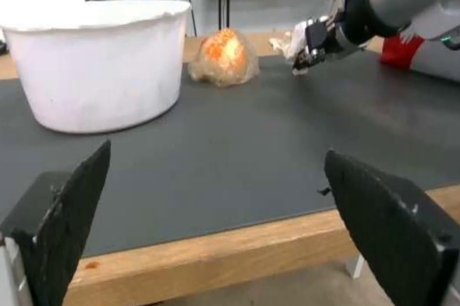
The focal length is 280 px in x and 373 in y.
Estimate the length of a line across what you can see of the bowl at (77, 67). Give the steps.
Physical size ≈ 18.2 cm
Edges: (16, 70), (182, 63)
Size in pixels = √((182 - 16)² + (70 - 63)²) = 166 px
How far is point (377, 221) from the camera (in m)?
0.097
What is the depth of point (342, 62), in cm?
50.3
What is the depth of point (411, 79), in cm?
42.7
